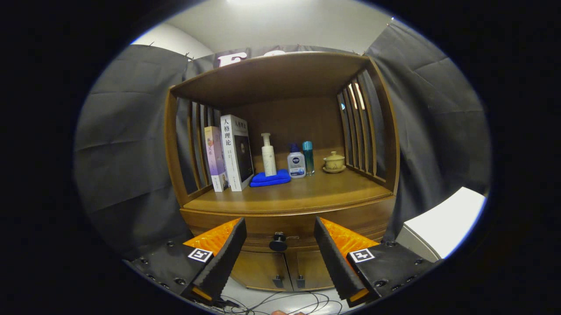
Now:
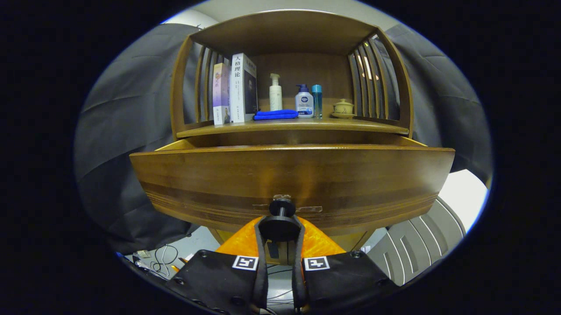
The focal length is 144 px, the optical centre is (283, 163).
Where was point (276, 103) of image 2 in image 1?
[269, 166]
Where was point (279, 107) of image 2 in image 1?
[273, 170]
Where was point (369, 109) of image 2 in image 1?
[359, 158]
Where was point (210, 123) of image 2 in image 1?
[211, 188]
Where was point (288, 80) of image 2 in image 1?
[279, 131]
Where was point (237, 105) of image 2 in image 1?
[233, 175]
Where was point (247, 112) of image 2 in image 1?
[243, 179]
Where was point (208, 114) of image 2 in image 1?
[207, 178]
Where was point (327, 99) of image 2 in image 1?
[318, 151]
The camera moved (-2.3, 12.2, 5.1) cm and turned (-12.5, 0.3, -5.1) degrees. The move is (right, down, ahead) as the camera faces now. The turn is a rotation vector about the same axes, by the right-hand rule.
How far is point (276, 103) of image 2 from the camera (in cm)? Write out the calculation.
In image 1: (269, 166)
Lens distortion: too large to triangulate
Depth ~ 44.6 cm
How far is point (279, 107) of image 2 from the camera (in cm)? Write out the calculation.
In image 1: (273, 170)
Lens distortion: too large to triangulate
Depth ~ 45.4 cm
